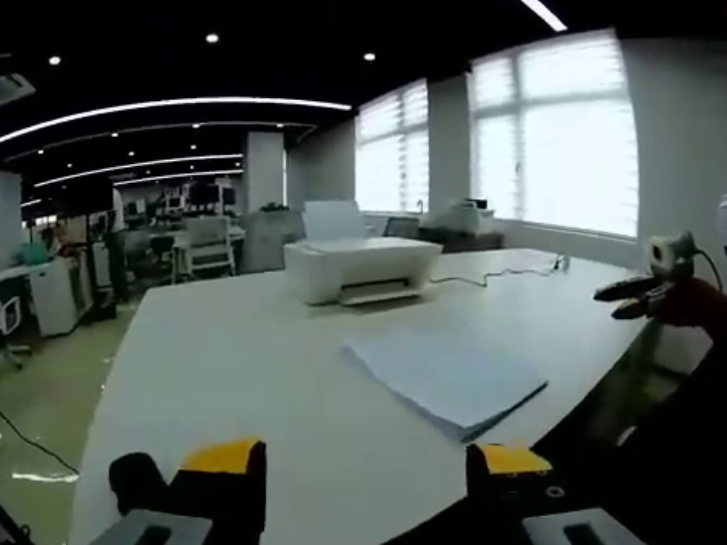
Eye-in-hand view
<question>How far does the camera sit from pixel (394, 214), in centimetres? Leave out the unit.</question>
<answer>435</answer>
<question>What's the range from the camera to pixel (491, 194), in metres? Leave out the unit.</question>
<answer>3.00</answer>
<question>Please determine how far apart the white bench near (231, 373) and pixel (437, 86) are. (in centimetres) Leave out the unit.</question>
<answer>384</answer>
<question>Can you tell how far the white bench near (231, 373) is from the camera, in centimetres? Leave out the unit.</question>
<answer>48</answer>
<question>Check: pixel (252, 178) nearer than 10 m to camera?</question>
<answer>yes</answer>
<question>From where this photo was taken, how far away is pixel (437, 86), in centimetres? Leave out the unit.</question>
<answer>330</answer>
